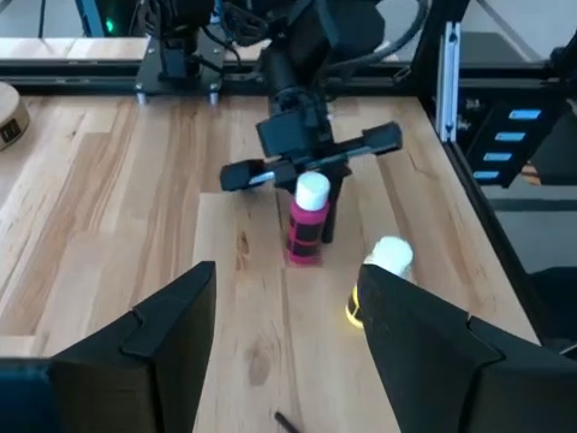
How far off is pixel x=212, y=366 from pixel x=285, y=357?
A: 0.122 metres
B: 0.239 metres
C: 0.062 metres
C: 0.062 metres
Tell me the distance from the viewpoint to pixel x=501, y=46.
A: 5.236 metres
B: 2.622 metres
B: 2.622 metres
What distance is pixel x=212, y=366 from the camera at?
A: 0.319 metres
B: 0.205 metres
A: 0.319 metres
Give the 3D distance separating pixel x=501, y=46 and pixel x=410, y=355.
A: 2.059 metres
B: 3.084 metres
B: 3.084 metres
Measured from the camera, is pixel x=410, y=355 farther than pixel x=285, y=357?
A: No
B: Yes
A: No
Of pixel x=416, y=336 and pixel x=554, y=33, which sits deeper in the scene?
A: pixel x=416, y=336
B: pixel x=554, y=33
B: pixel x=554, y=33
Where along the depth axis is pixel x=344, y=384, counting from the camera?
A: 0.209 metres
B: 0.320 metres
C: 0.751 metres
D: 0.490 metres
B: 0.320 metres
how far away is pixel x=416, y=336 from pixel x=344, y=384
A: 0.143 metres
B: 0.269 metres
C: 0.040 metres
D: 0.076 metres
B: 0.269 metres
